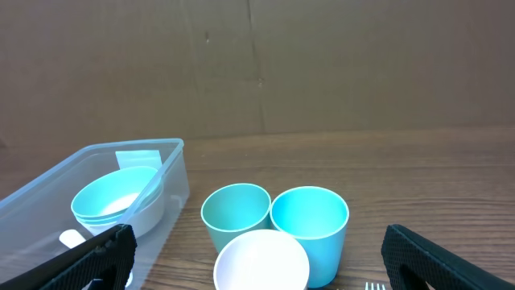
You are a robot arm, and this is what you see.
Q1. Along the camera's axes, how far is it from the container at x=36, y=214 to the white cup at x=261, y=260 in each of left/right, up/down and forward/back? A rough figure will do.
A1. Right by 299 millimeters, down by 5 millimeters, back by 123 millimeters

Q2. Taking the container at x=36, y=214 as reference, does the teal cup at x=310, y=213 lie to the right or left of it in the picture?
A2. Right

